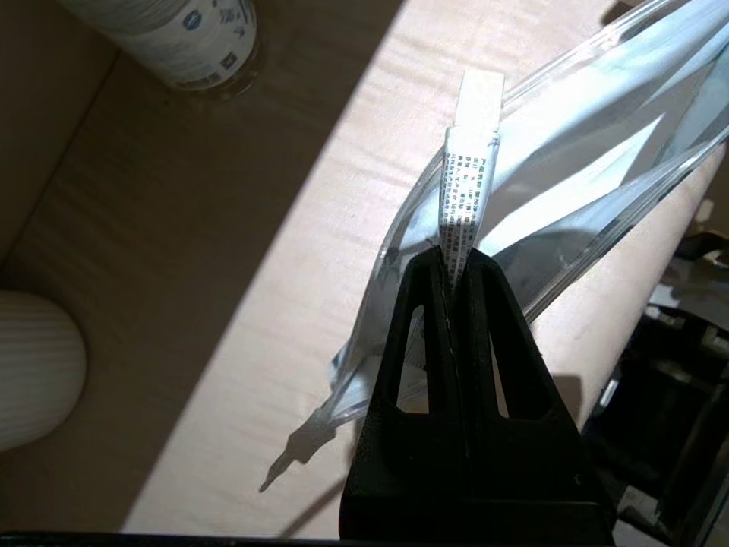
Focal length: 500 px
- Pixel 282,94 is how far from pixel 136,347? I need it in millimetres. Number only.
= 176
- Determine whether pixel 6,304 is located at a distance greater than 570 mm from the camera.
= No.
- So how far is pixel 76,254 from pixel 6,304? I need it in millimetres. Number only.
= 52
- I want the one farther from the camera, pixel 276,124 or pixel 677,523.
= pixel 677,523
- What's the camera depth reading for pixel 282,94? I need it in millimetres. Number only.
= 304
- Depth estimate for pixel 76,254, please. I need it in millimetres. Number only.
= 321
